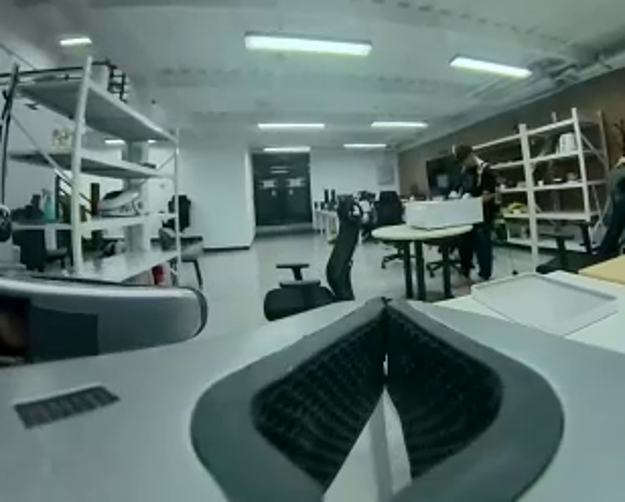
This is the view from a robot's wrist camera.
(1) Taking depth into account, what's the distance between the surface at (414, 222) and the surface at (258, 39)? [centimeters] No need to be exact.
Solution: 223 centimeters.
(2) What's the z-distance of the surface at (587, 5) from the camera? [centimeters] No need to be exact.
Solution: 155 centimeters.
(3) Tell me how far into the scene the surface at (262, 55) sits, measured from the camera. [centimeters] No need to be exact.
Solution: 329 centimeters.
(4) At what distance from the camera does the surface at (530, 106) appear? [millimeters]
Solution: 3781 millimeters.
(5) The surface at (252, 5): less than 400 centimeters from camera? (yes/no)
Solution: Yes.
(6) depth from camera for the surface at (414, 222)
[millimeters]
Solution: 2884 millimeters.
